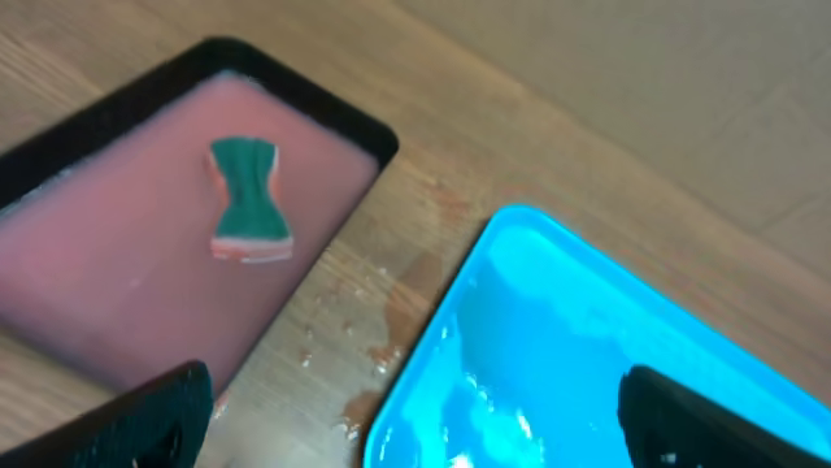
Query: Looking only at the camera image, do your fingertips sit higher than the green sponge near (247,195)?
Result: No
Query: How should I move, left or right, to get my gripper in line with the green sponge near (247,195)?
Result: Left
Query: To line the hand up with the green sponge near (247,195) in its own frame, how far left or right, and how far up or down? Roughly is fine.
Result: Left 12 cm / down 3 cm
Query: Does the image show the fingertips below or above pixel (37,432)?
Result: Above
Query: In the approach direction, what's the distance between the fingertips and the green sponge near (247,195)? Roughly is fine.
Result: About 21 cm
